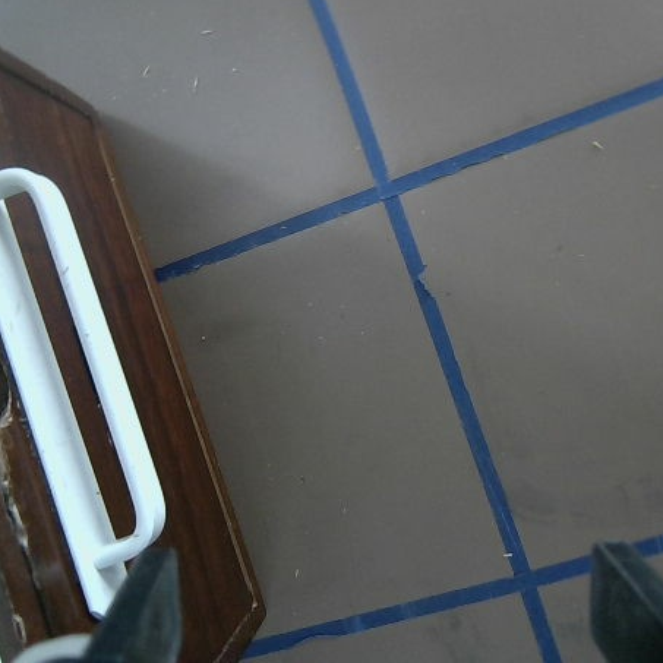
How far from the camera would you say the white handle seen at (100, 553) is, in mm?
266 mm
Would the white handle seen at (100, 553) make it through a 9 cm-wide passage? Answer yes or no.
yes
